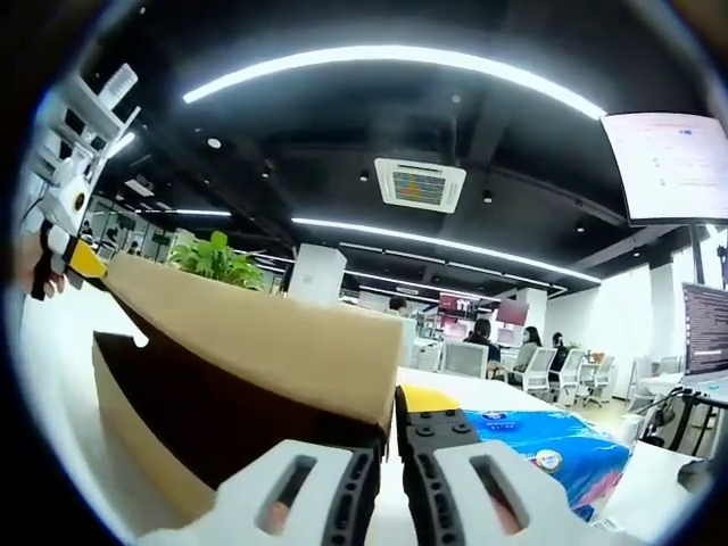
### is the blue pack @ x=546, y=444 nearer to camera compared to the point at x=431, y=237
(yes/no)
Yes.

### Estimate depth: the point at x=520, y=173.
2.19 m.

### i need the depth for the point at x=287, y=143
2.40 m.

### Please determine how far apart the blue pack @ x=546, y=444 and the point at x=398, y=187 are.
2.86 m.

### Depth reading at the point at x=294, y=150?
2.51 m.

